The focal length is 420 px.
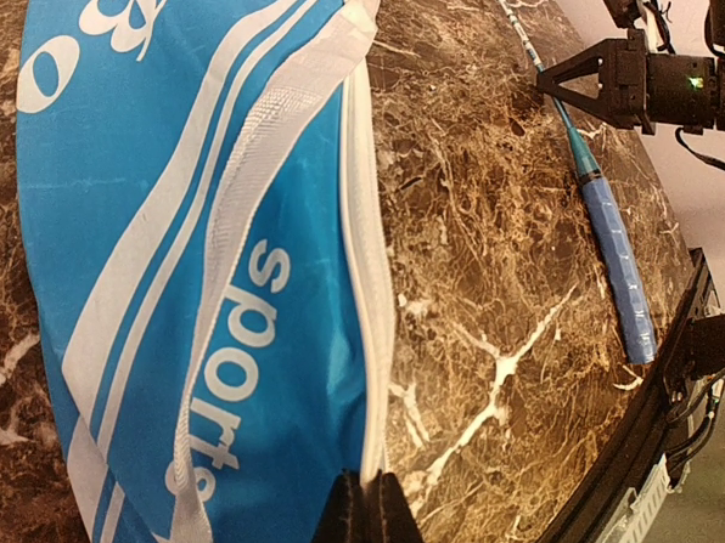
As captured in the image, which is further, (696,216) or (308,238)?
(696,216)

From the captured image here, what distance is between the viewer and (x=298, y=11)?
7.85 inches

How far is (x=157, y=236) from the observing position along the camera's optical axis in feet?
0.462

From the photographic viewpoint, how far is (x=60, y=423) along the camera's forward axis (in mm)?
115

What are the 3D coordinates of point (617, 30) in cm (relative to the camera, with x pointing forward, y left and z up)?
(44.3, -35.9, 33.7)

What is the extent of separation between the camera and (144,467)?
0.121 meters

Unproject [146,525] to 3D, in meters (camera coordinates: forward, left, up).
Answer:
(0.116, 0.076, -0.091)

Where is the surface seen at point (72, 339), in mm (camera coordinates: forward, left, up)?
(120, 101, -24)

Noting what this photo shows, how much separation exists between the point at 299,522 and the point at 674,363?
387 mm

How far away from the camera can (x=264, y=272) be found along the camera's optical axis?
152mm

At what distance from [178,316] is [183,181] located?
5.2 cm

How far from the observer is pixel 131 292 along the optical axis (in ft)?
0.436

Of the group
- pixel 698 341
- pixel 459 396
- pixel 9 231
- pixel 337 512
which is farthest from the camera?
pixel 698 341

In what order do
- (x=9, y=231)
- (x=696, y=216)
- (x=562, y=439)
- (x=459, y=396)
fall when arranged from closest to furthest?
(x=9, y=231) → (x=459, y=396) → (x=562, y=439) → (x=696, y=216)

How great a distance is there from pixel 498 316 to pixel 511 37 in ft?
0.898

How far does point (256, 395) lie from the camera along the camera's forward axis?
0.141 m

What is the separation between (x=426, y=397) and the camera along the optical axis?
0.192 meters

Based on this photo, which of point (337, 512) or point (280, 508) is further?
point (280, 508)

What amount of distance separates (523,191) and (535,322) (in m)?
0.091

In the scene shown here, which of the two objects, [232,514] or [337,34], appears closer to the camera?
[232,514]

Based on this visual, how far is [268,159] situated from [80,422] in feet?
0.407

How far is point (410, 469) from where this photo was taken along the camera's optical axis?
17.9 centimetres

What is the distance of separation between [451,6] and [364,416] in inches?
13.29
